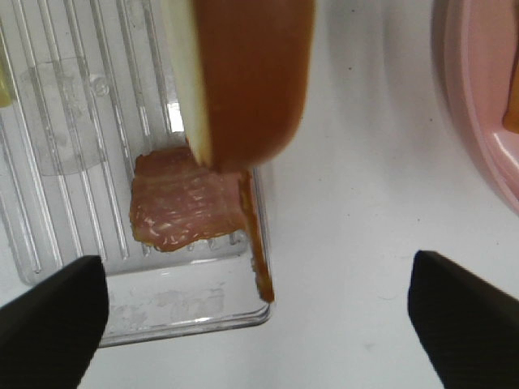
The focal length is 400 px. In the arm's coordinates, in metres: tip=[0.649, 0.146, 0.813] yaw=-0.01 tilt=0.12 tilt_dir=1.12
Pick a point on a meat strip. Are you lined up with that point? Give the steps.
Meat strip: at (187, 207)
Going straight down, the gripper lands at: (249, 218)
Gap right in the picture ~ -0.028 m
Gap up in the picture ~ 0.002 m
Picture right, in the arm's axes = (cos(yaw), sin(yaw)) = (cos(-0.01), sin(-0.01)) = (1.000, -0.010)
Picture up, in the arm's axes = (-sin(yaw), cos(yaw)) = (0.010, 1.000)
Move = gap right * picture right + gap up * picture up = -0.028 * (1.000, -0.010) + 0.002 * (0.010, 1.000) = (-0.028, 0.002) m
New position = tip + move = (0.649, 0.146) + (-0.028, 0.002) = (0.621, 0.148) m
Distance to move = sqrt((-0.028)**2 + 0.002**2) = 0.028 m
Lined up (within 0.02 m)? 0.028 >= 0.02, so no
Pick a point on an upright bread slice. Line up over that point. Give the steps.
Upright bread slice: at (244, 73)
Going straight down, the gripper lands at: (249, 218)
Gap right in the picture ~ -0.007 m
Gap up in the picture ~ 0.061 m
Picture right, in the arm's axes = (cos(yaw), sin(yaw)) = (cos(-0.01), sin(-0.01)) = (1.000, -0.010)
Picture up, in the arm's axes = (-sin(yaw), cos(yaw)) = (0.010, 1.000)
Move = gap right * picture right + gap up * picture up = -0.007 * (1.000, -0.010) + 0.061 * (0.010, 1.000) = (-0.006, 0.061) m
New position = tip + move = (0.649, 0.146) + (-0.006, 0.061) = (0.643, 0.207) m
Distance to move = sqrt((-0.006)**2 + 0.061**2) = 0.061 m
Lined up to begin with (within 0.02 m)? 0.061 >= 0.02, so no
